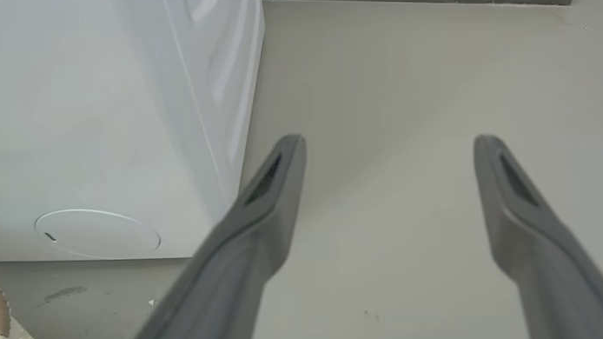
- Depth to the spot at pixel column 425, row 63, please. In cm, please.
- approx. 75.9 centimetres
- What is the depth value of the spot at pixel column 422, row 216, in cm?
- approx. 56.8 centimetres
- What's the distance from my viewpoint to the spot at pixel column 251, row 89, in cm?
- approx. 69.8 centimetres
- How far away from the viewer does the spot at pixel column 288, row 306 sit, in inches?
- approx. 20.3 inches
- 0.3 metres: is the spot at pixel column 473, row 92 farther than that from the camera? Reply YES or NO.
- YES
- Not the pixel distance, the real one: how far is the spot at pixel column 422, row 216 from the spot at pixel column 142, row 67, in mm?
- approx. 402 millimetres
